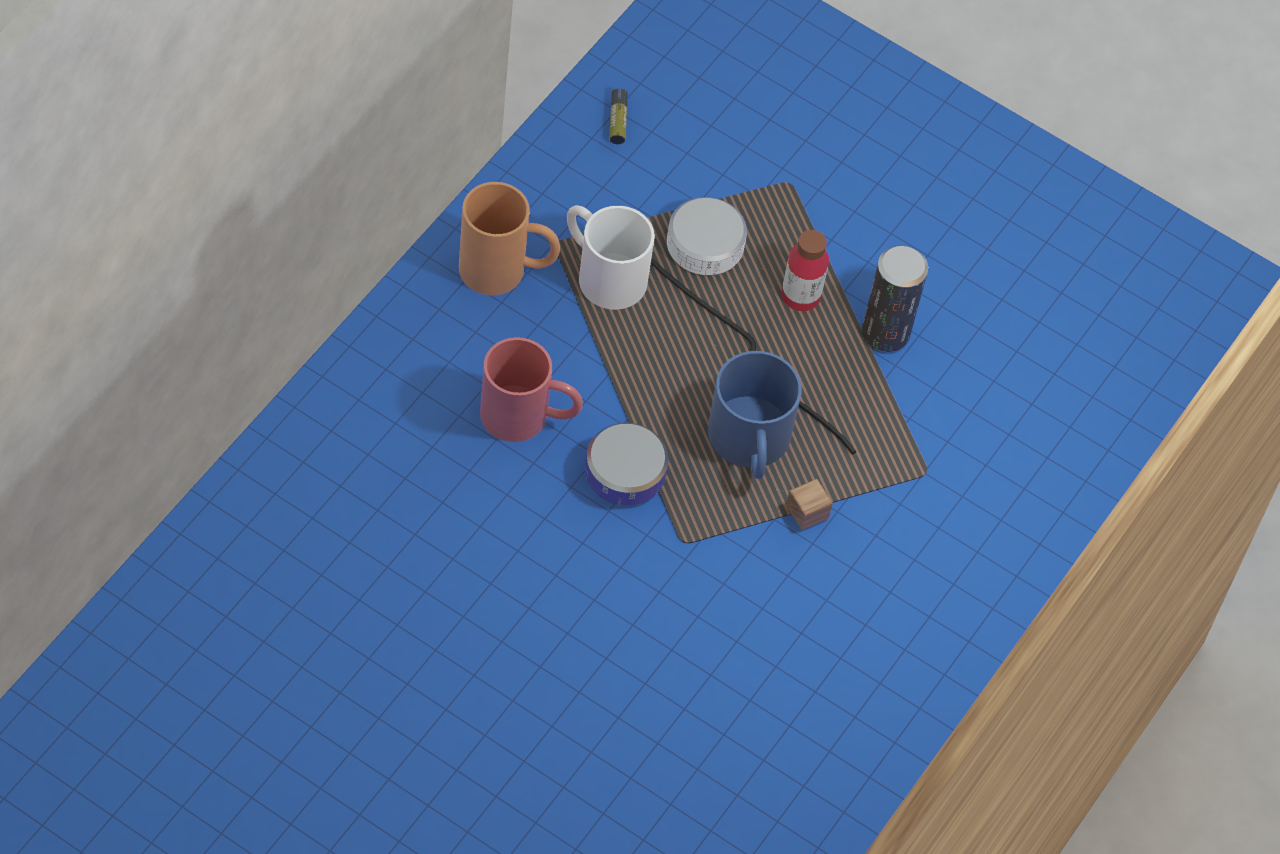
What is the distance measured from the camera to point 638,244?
3.722 metres

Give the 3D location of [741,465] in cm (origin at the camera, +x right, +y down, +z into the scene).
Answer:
(10.7, 4.0, 362.7)

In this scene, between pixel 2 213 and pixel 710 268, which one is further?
pixel 710 268

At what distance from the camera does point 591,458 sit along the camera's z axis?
3.578 meters

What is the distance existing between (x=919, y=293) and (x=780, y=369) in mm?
170

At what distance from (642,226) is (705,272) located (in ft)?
0.321

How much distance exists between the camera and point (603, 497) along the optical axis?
3.587 m

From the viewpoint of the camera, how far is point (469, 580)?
3.533 m

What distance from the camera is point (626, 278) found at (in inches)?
144.54

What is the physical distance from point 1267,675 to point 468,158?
4.061 ft

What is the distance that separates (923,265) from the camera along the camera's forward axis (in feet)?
11.875

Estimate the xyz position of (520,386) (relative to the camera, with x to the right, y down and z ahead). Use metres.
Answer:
(-0.126, -0.043, 3.657)

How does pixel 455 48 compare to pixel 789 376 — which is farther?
pixel 455 48

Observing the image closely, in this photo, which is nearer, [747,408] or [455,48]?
[747,408]

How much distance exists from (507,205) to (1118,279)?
68.0 centimetres

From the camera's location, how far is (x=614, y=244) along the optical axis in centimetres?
374.0

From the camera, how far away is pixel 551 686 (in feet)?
11.409
